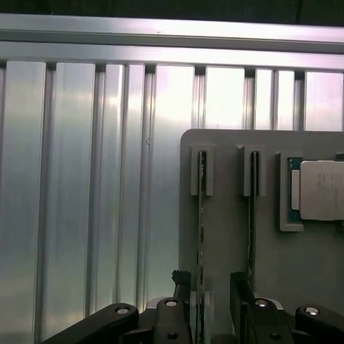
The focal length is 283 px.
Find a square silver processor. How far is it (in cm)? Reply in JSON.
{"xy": [325, 189], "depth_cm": 20.2}
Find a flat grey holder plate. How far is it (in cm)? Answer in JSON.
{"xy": [284, 272], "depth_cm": 21.3}
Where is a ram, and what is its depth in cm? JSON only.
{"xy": [201, 215], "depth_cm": 20.1}
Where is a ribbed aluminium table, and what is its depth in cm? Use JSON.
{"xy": [76, 215], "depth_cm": 22.2}
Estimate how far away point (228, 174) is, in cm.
21.5
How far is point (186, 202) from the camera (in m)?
0.217
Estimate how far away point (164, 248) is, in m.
0.219
